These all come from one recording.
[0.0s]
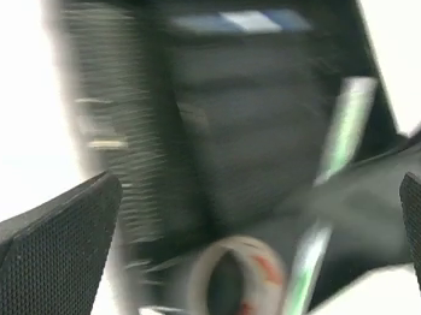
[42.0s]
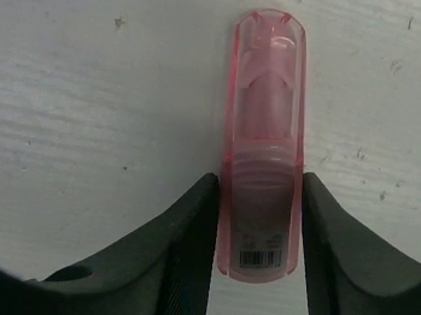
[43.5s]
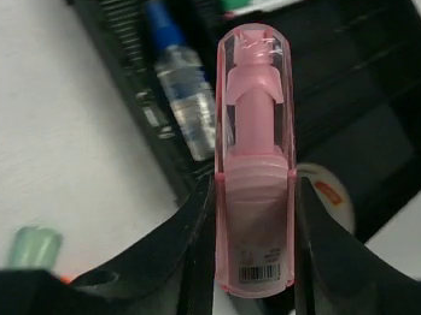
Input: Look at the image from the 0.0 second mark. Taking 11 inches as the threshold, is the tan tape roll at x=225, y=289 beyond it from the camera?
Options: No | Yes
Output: Yes
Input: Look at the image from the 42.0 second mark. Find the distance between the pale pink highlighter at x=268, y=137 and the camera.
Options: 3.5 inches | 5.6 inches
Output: 5.6 inches
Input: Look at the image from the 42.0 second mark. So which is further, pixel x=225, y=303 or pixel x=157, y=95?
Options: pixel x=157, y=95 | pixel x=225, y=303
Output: pixel x=225, y=303
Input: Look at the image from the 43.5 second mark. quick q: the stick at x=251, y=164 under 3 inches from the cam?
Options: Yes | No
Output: No
